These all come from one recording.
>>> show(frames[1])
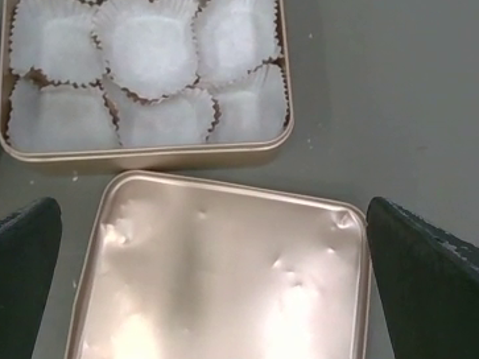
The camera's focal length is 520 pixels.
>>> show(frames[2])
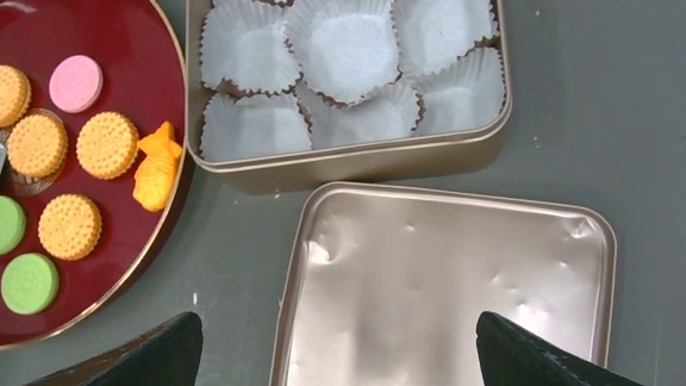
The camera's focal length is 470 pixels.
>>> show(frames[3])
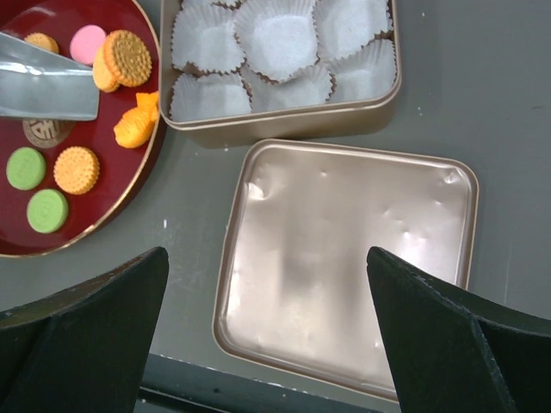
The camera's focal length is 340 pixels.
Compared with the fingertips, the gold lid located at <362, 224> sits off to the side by 74 millimetres right.
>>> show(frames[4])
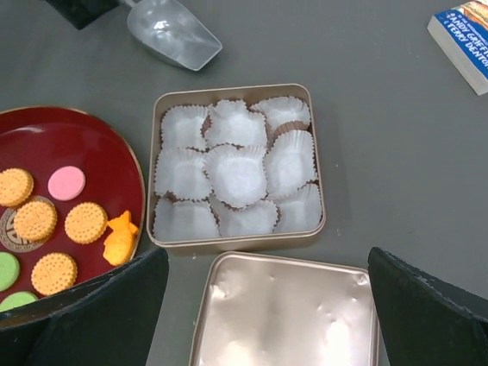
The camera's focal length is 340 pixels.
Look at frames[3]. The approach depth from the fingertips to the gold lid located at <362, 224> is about 87 millimetres.
